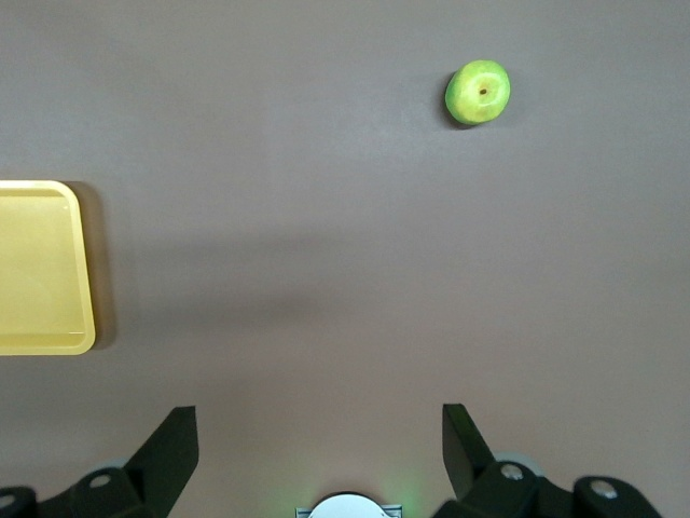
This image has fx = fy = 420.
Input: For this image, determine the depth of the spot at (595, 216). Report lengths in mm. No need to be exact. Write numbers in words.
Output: six hundred twenty-five millimetres
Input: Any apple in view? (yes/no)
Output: yes
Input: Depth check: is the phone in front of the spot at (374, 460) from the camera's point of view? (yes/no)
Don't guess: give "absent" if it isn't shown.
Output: absent
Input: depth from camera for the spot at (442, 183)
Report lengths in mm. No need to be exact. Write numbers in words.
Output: six hundred fifteen millimetres
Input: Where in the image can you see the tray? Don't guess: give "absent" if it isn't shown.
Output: (38, 270)
